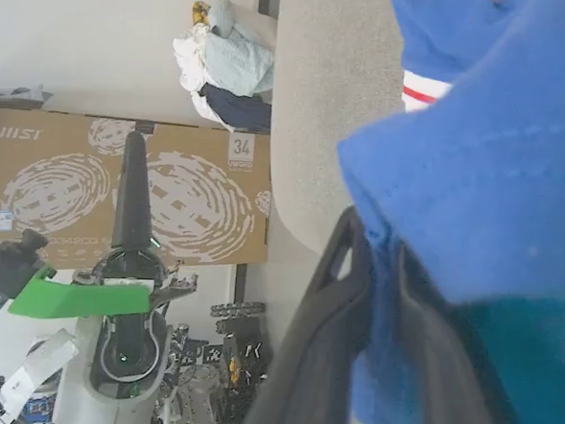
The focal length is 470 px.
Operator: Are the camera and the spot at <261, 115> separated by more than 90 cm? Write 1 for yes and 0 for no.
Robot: 1
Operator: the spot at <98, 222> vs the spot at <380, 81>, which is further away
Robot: The spot at <98, 222>, I'd say.
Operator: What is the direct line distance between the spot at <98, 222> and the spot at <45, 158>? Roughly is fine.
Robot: My estimate is 23 cm.
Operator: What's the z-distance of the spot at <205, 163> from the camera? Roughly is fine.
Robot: Looks like 157 cm.
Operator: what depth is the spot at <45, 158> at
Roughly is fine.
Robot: That's 145 cm.
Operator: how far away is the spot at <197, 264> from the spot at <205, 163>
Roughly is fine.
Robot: roughly 32 cm
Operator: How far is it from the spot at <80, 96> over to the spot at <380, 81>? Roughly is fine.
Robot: It comes to 144 cm.
